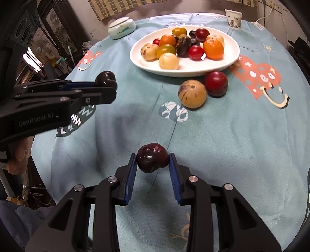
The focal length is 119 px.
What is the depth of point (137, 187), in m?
0.140
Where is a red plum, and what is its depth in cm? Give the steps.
Position in the image: (152, 157)
Edges: (147, 144), (157, 169)
Size in the image = sqrt((157 - 147)^2 + (169 - 144)^2) = 27 px
Physical size: about 2.7 cm
Depth = focal length * physical size / size in the image = 119 * 2.7 / 27 = 11.9 cm
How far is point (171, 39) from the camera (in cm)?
20.6
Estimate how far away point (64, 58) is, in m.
1.236
